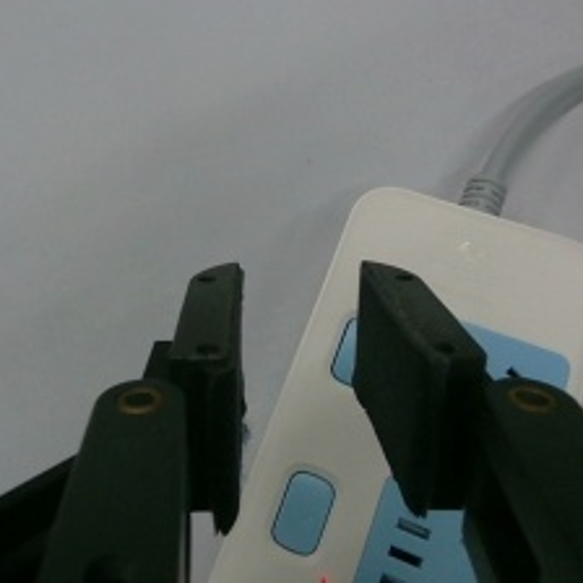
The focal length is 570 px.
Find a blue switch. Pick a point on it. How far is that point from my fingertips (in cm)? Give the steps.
Where the fingertips would meet: at (303, 308), depth ≈ 11.4 cm
Blue switch: at (311, 493), depth ≈ 13.8 cm
Forward = object depth - fingertip depth = 13.8 - 11.4 = 2.4 cm
Right of the fingertips ≈ 0.4 cm
Down from the fingertips ≈ 4.7 cm
Straight-line distance = √(forward² + right² + down²) = √(2.4² + 0.4² + 4.7²) = 5.3 cm
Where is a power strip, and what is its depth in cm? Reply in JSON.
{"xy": [326, 529], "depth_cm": 13.5}
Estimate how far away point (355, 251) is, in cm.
15.9
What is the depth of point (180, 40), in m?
0.229
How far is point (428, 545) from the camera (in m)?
0.131
